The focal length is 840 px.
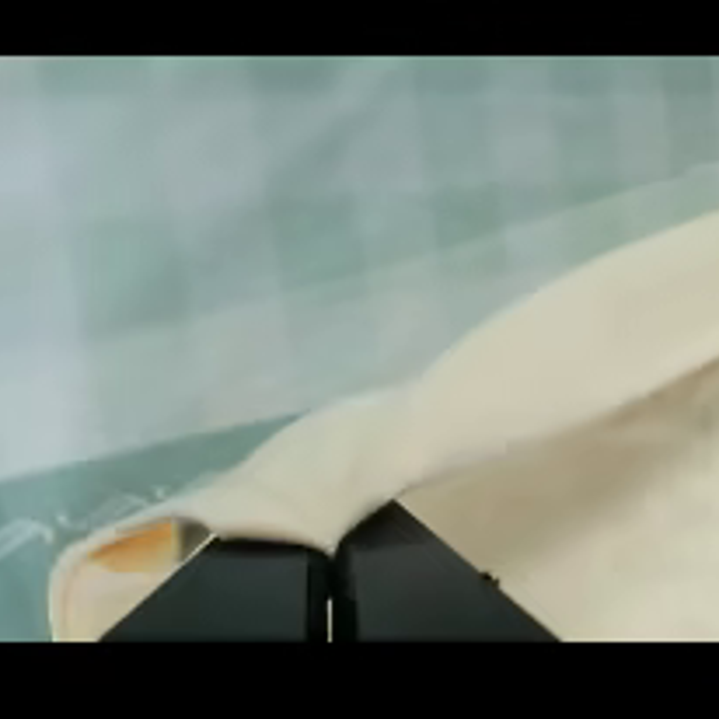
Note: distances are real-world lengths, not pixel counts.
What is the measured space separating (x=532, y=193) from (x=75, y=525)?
0.247 meters

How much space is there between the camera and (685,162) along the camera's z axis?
0.443 meters

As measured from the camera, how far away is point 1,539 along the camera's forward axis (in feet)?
0.895

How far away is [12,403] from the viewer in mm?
276

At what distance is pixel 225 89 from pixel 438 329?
0.435 ft

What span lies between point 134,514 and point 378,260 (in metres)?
0.142

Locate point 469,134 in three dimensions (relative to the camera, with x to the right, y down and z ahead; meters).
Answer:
(0.049, -0.100, 0.375)

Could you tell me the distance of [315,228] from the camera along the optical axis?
13.20 inches

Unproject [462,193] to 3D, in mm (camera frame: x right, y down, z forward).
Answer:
(46, -73, 373)

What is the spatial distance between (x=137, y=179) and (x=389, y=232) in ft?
0.351

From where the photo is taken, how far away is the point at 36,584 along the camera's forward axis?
27.7 centimetres

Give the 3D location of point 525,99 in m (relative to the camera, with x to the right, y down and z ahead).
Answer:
(0.077, -0.121, 0.391)

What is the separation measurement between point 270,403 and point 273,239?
64 mm

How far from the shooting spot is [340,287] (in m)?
0.341

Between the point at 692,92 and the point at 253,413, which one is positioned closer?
the point at 253,413

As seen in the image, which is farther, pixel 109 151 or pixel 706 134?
pixel 706 134

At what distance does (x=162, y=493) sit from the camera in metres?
0.301

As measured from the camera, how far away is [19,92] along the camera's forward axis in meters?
0.280

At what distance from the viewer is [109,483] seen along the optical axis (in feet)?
0.956

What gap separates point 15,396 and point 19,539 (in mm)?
48

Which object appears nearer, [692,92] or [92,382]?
[92,382]
